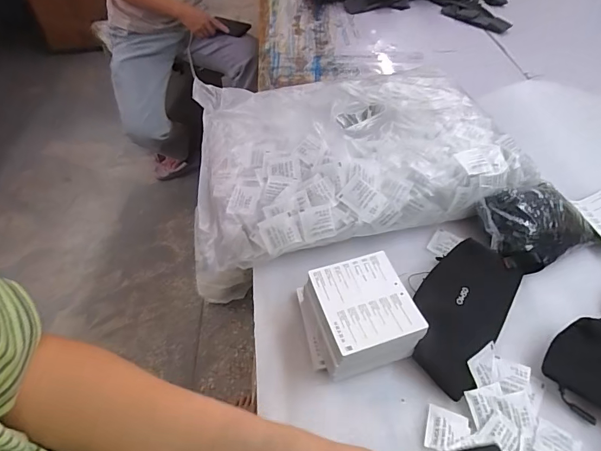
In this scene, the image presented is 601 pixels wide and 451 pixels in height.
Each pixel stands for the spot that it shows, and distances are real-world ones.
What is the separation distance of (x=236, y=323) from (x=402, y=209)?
37.97 inches

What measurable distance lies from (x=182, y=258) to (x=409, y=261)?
3.954 ft

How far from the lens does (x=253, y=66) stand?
1.40 metres

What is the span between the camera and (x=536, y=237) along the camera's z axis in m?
0.49

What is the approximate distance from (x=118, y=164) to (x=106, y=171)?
6.4cm

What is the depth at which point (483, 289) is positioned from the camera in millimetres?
454

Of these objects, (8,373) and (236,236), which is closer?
(8,373)

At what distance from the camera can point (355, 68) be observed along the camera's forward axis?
35.60 inches

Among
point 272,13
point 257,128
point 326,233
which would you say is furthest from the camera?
point 272,13

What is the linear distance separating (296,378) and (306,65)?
0.71 m

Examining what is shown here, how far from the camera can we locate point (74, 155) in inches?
82.21

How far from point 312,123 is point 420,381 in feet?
1.14

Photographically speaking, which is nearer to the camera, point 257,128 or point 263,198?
point 263,198

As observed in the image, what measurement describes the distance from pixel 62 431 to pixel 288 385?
19.6 centimetres

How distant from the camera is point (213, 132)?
0.62m

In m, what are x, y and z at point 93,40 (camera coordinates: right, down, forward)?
(-1.205, -1.083, 2.409)

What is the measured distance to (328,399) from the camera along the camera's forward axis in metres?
0.41

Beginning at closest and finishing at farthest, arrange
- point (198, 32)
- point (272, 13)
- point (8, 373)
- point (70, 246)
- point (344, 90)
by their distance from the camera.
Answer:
point (8, 373) → point (344, 90) → point (272, 13) → point (198, 32) → point (70, 246)

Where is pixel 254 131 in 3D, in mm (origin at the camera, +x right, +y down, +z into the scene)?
(-64, -133, 576)

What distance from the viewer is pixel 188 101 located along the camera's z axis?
174.6cm

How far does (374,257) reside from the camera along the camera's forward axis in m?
0.44

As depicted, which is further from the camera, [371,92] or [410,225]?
[371,92]

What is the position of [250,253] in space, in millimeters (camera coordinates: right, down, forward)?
(-60, 34, 503)
